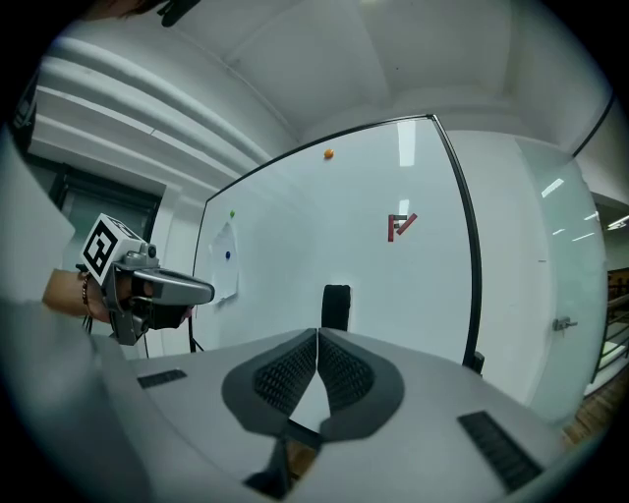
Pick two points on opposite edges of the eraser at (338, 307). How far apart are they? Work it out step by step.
Real size: about 6.1 cm
Endpoints: (321, 307), (349, 307)
Size in the image = 349 - 321 = 28 px
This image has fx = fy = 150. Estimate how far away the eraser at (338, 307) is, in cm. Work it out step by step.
Depth = focal length * real size / size in the image = 150 * 6.1 / 28 = 32.7 cm
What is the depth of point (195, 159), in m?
0.830
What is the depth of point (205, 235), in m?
0.728
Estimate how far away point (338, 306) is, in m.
0.302
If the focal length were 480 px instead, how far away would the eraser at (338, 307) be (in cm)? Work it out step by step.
Depth = focal length * real size / size in the image = 480 * 6.1 / 28 = 104.6 cm
